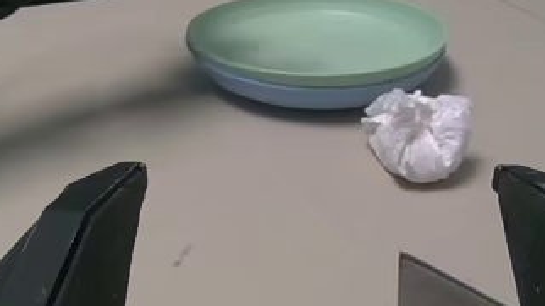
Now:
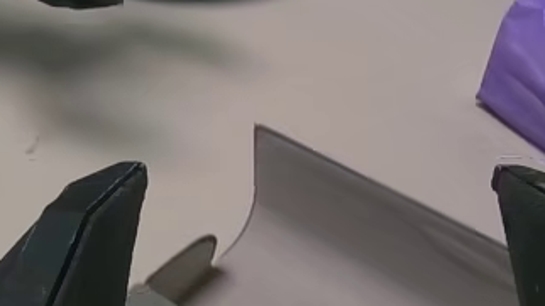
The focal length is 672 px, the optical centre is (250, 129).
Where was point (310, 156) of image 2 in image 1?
[455, 286]
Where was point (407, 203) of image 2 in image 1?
out of view
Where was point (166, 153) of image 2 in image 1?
[306, 273]
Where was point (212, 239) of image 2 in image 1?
out of view
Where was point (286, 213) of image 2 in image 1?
out of view
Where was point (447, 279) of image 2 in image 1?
out of view
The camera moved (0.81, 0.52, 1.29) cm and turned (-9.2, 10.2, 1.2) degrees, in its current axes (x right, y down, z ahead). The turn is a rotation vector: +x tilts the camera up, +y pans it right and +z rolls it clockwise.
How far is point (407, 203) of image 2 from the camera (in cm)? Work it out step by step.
Same point in image 1: out of view, so can't triangulate
Depth by eye ≈ 21.3 cm
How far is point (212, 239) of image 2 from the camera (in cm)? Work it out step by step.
Same point in image 1: out of view, so can't triangulate
Depth by eye ≈ 23.4 cm
